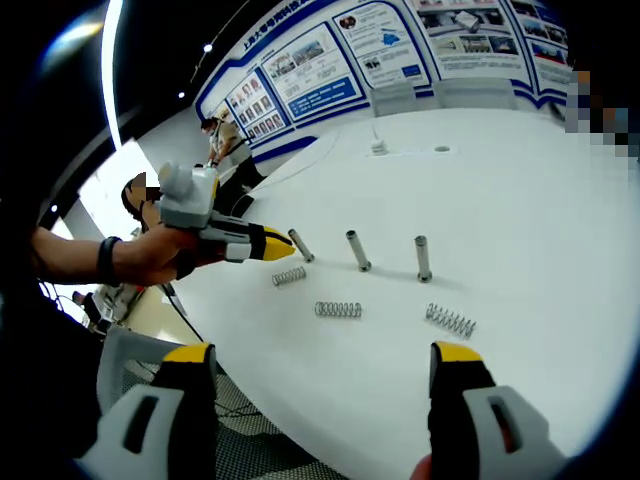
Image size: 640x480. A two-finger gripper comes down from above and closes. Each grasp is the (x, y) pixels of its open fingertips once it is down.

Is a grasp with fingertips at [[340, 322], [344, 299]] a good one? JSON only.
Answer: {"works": true}

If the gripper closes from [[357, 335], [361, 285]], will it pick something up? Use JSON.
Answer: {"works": false, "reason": "slips"}

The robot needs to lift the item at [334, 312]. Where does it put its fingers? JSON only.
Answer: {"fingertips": [[334, 329], [343, 293]]}

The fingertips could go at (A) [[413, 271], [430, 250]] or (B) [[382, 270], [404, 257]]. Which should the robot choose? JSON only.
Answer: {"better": "A", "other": "misses"}

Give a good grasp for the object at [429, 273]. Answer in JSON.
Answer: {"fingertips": [[412, 268], [433, 254]]}

